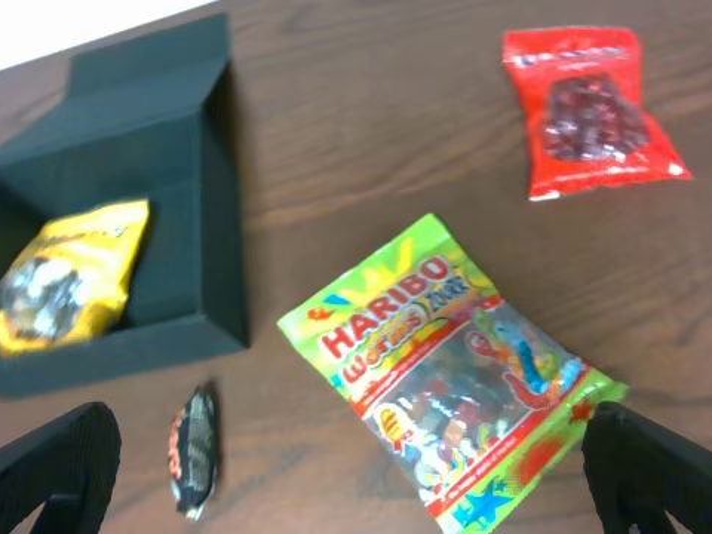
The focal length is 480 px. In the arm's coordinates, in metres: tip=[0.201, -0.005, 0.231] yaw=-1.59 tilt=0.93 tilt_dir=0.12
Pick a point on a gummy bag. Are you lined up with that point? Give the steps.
Gummy bag: pixel (463, 386)
Where the gripper would land, going straight down: (417, 495)
Error right in the picture ≈ 0.033 m
Error up in the picture ≈ 0.061 m
Picture right, in the arm's axes = (cos(yaw), sin(yaw)) = (cos(-1.59), sin(-1.59)) = (-0.019, -1.000)
Picture up, in the arm's axes = (-sin(yaw), cos(yaw)) = (1.000, -0.019)
Move = error right × picture right + error up × picture up = 0.033 × (-0.019, -1.000) + 0.061 × (1.000, -0.019) = (0.060, -0.034) m
Target = tip + move = (0.201, -0.005) + (0.060, -0.034) = (0.261, -0.039) m
Distance to move = √(0.060² + (-0.034)²) = 0.069 m
Lined up (within 0.02 m)? 0.069 ≥ 0.02, so no
